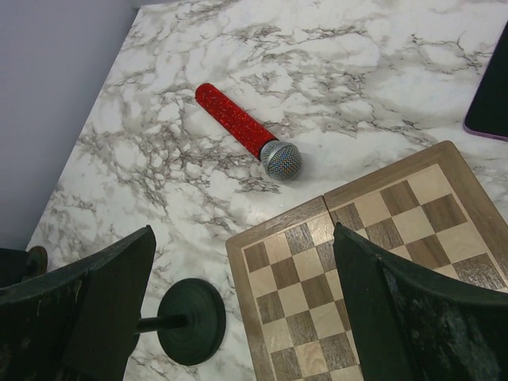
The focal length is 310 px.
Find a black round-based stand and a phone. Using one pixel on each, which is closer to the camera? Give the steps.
Black round-based stand: at (189, 323), depth ≈ 41.0 cm
Phone: at (486, 119), depth ≈ 32.0 cm
Depths: 32.0 < 41.0
Closer to the camera: phone
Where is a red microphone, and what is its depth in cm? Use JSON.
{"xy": [279, 156], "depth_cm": 38.0}
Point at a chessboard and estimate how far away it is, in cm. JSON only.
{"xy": [424, 208], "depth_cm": 31.0}
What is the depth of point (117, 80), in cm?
70.4
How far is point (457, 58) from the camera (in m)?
0.36
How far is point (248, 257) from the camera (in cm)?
39.0
